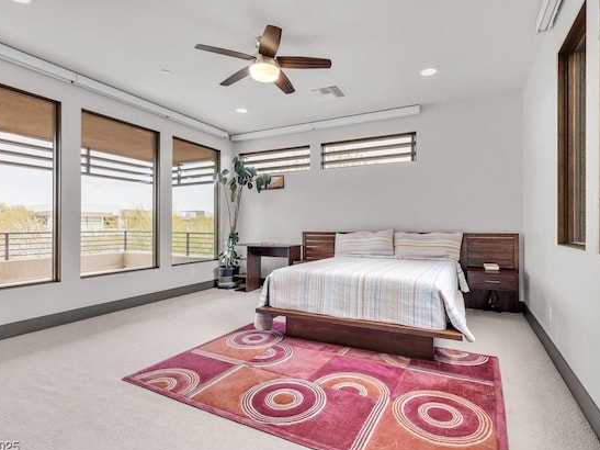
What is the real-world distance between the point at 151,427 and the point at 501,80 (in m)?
4.71

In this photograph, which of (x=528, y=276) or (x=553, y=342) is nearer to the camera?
(x=553, y=342)

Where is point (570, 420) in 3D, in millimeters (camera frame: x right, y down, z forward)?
(1500, 1083, 1715)

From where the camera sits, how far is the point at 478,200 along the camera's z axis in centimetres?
431

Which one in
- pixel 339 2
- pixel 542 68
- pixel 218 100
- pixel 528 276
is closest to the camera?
pixel 339 2

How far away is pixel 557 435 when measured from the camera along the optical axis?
63.2 inches

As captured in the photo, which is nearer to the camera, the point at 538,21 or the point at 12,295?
the point at 538,21

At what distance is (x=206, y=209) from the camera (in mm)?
5857

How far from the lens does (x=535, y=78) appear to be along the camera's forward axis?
10.7 ft

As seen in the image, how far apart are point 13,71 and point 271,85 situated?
2.61m

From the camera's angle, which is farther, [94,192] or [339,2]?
[94,192]

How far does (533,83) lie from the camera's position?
3367mm

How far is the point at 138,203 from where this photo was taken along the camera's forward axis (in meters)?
4.70

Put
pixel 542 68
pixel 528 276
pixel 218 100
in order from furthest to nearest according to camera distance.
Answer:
pixel 218 100, pixel 528 276, pixel 542 68

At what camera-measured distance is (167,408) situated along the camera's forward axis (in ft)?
6.26

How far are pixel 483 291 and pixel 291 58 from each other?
3643 millimetres

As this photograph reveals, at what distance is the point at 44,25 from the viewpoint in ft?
9.24

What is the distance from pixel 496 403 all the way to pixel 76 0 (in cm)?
410

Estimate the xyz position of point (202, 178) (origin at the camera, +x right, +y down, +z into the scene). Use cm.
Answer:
(-175, -84, 577)

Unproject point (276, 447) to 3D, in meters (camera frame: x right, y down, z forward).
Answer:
(-0.11, 1.10, 1.57)

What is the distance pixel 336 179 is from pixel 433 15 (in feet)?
9.48

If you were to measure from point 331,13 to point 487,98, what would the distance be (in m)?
2.80

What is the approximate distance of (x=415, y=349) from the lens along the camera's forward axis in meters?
2.59
